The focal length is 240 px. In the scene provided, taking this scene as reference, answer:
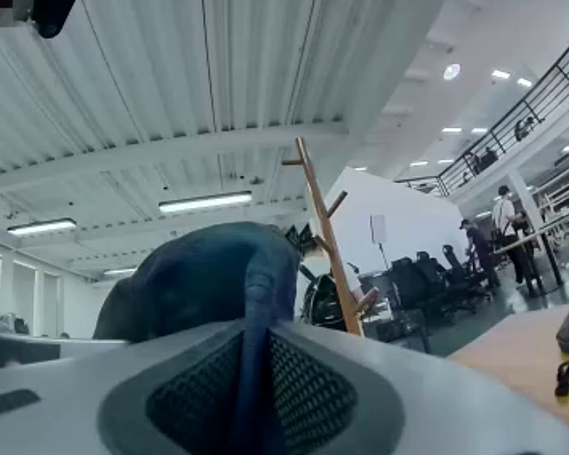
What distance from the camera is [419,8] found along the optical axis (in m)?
1.25

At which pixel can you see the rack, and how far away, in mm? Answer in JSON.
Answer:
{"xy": [332, 247], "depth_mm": 698}

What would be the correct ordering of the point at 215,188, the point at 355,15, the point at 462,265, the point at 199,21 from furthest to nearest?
the point at 462,265 > the point at 215,188 > the point at 355,15 > the point at 199,21

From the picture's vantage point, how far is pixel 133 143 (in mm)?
2118

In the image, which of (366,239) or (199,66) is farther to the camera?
(366,239)

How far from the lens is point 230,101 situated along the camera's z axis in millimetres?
1979

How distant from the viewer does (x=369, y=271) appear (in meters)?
3.62

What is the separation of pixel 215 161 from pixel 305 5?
1.92 metres

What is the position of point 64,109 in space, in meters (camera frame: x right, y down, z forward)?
(-1.886, -1.008, 1.451)

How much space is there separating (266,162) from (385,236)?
2.02 m

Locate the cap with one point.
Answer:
(196, 285)

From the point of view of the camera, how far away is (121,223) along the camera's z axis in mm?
3628

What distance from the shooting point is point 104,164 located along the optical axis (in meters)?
2.04

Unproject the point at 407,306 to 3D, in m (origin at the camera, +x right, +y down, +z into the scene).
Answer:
(1.874, 1.207, 3.465)

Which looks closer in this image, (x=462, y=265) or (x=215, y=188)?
(x=215, y=188)

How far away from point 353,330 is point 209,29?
6.252 feet

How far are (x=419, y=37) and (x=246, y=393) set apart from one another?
2.22 m

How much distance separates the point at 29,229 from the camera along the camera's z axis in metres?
2.41

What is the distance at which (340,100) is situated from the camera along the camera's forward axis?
229.6 centimetres
